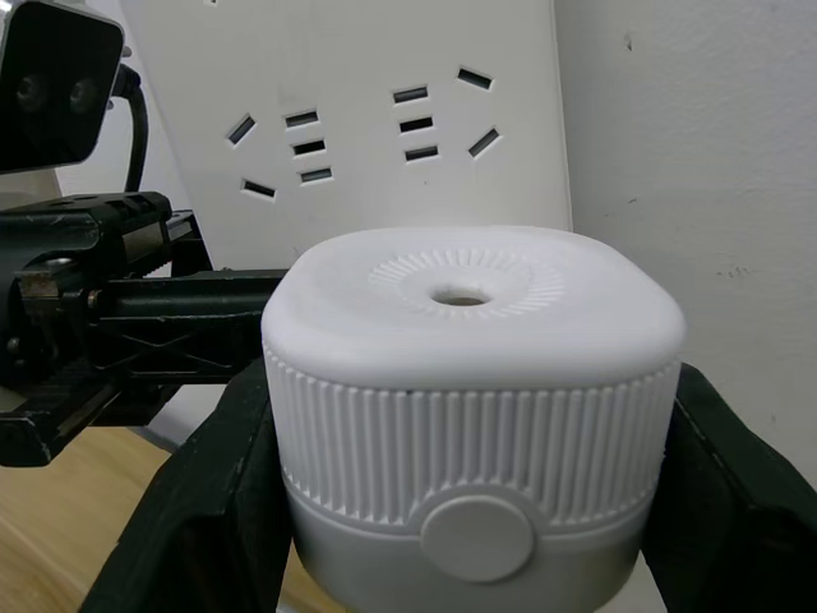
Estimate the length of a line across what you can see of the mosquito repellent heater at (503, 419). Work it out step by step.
Physical size ≈ 5.1 cm
Opposite edges: (275, 419), (669, 419)
Apparent size = 669 - 275 = 394 px
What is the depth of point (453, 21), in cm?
9.8
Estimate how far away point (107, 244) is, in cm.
11.0
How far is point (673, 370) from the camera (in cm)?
6.2
